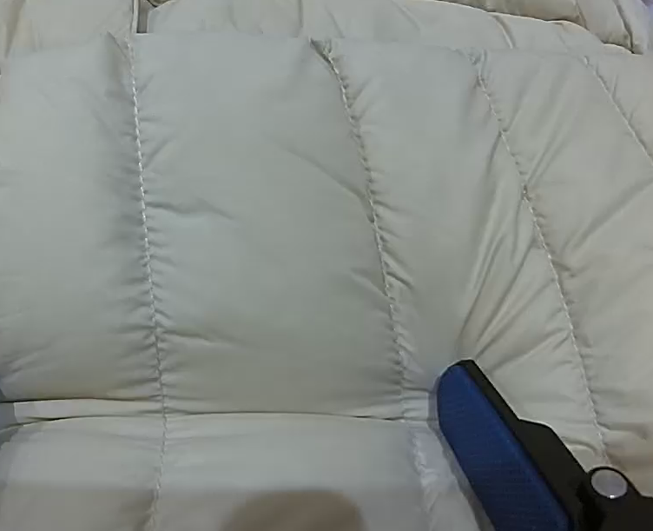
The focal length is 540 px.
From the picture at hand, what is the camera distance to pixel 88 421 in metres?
0.096

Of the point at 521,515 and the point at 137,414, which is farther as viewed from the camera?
the point at 137,414

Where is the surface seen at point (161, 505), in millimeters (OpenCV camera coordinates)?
(-27, 43, 85)

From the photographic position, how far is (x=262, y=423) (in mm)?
101

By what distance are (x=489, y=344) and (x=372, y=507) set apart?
0.042 metres

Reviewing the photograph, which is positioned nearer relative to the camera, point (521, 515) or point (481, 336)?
point (521, 515)

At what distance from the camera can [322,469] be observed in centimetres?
9.5

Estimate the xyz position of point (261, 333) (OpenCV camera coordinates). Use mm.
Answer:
(-12, 13, 101)

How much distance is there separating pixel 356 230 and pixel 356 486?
0.051 m

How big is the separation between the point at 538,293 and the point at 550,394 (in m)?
0.022

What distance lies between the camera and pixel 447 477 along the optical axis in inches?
3.86

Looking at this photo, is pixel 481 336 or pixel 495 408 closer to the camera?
pixel 495 408

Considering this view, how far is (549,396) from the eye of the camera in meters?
0.107

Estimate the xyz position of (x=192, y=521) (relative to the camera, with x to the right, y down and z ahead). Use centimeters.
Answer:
(-2.1, 4.5, 8.4)

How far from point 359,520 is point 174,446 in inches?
1.46

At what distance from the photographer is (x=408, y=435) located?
0.105 meters

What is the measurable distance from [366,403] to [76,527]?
60 mm

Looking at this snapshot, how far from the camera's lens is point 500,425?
0.088m

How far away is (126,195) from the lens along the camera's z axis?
0.102 m

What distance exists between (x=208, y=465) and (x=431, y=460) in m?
0.043

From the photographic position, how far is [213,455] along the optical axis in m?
0.094
